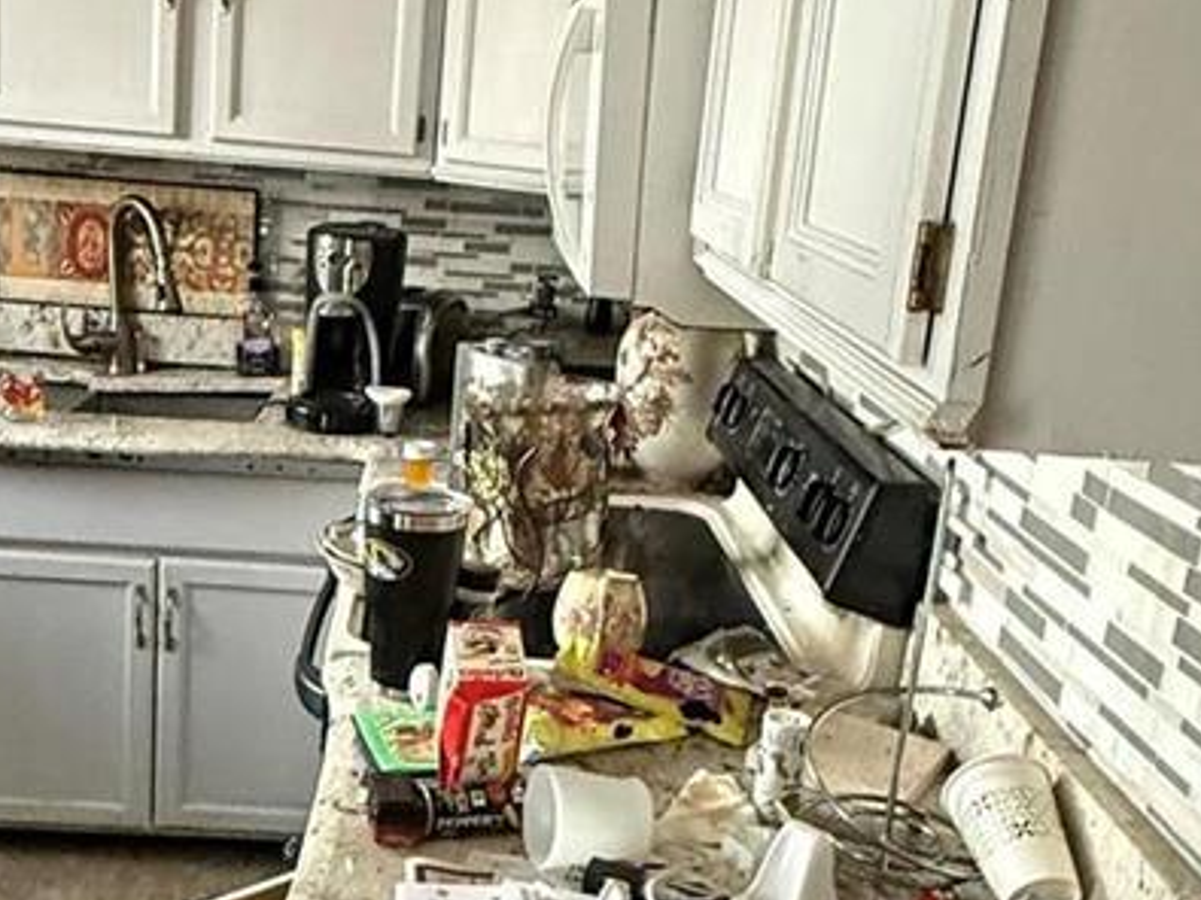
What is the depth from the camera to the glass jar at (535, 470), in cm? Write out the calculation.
Opposite edges: (525, 344), (525, 595)
True size parallel to the image plane ≈ 35.7 cm
Size in the image = 595 − 344 = 251 px
Focal length ≈ 1460 px
Depth = focal length × true size / size in the image = 1460 × 35.7 / 251 = 207.7 cm
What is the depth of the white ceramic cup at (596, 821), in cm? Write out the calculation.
Opposite edges: (521, 821), (655, 821)
True size parallel to the image plane ≈ 12.5 cm
Size in the image = 655 − 521 = 134 px
Depth = focal length × true size / size in the image = 1460 × 12.5 / 134 = 136.2 cm
